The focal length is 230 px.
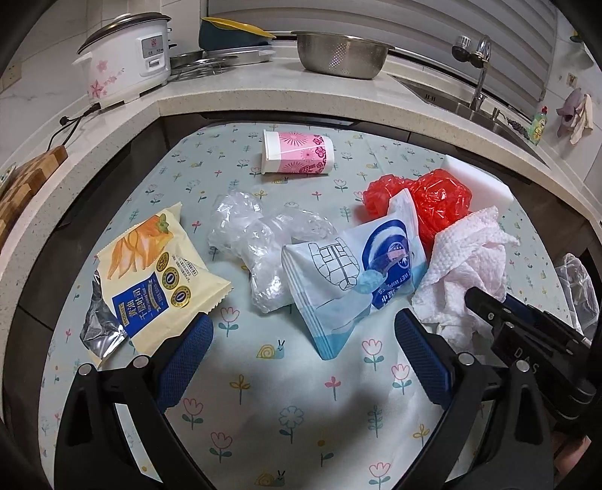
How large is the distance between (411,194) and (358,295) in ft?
0.342

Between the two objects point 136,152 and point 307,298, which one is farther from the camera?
point 136,152

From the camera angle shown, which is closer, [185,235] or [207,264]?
[185,235]

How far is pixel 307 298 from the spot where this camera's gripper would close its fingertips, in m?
0.009

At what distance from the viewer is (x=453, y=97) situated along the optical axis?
658 mm

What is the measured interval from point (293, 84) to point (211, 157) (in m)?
0.208

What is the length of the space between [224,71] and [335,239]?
624 mm

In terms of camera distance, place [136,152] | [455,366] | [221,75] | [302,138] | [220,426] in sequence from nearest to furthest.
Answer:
[455,366]
[220,426]
[302,138]
[136,152]
[221,75]

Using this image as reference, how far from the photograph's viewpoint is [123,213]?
0.764ft

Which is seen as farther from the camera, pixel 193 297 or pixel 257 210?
pixel 257 210

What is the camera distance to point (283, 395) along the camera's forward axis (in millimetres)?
130

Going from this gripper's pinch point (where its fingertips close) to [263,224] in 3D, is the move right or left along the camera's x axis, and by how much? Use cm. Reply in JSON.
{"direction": "left", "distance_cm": 2.7}

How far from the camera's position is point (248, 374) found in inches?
5.45

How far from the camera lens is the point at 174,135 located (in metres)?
0.402

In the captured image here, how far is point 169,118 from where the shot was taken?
1.207 feet

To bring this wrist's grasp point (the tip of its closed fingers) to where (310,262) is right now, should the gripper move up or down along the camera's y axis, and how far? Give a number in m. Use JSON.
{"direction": "up", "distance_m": 0.025}

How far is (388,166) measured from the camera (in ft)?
1.025

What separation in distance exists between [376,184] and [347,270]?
0.369 feet

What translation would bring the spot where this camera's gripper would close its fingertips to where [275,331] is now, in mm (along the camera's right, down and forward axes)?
(-19, 28, 29)

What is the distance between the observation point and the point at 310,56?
426 millimetres

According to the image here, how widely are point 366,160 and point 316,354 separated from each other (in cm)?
27.5

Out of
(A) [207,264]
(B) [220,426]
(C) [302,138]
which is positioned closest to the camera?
(B) [220,426]

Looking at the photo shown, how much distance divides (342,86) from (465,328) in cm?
44.2

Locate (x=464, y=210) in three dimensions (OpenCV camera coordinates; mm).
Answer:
(143, -31, 167)

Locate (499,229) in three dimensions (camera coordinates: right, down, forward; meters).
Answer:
(0.176, -0.014, 0.150)

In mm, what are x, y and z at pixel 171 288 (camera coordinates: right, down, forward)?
(-89, 30, 139)

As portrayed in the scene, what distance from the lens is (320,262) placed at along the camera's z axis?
13.0 centimetres
